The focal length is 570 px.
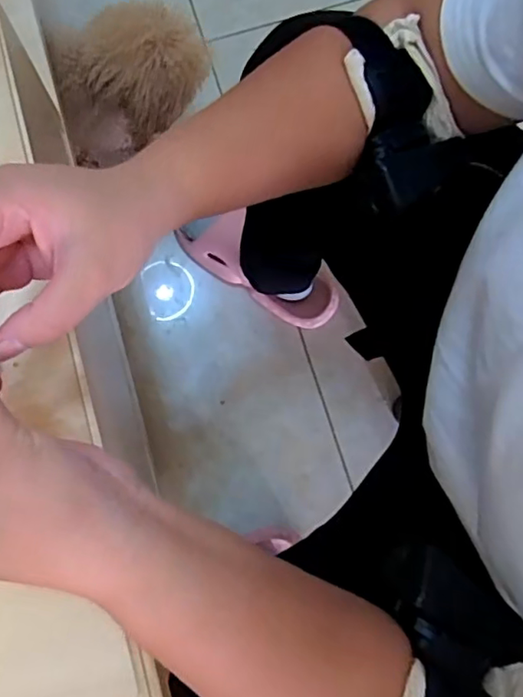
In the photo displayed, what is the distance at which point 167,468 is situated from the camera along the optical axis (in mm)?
800

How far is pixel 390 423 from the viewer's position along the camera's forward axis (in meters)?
0.852

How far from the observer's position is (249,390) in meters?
0.843

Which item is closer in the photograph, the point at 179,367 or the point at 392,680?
the point at 392,680

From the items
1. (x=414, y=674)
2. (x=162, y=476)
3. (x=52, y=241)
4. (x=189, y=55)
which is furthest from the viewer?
(x=162, y=476)

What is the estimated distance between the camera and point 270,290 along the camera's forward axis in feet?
2.571

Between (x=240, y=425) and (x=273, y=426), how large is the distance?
47 mm

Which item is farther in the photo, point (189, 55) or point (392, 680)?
point (189, 55)

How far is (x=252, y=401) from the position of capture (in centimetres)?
84.2

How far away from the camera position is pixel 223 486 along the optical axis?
816mm

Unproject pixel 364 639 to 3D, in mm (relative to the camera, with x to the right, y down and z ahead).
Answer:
(42, 125, 278)

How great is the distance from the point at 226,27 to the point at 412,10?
72.4cm

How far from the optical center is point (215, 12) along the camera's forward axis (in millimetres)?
907

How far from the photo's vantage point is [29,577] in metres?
0.216

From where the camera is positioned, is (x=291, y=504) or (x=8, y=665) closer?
(x=8, y=665)

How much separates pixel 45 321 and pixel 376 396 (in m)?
0.685

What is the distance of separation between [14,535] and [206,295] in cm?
65.2

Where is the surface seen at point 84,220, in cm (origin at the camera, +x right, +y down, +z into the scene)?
(-7.3, -5.3, 22.0)

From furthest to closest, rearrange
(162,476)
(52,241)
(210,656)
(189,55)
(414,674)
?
1. (162,476)
2. (189,55)
3. (414,674)
4. (210,656)
5. (52,241)

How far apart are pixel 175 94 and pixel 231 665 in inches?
22.97

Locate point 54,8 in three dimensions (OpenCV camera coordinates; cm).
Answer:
(-36.1, -59.4, 88.2)

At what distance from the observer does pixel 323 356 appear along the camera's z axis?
853mm

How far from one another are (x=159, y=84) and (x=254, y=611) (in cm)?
55.8
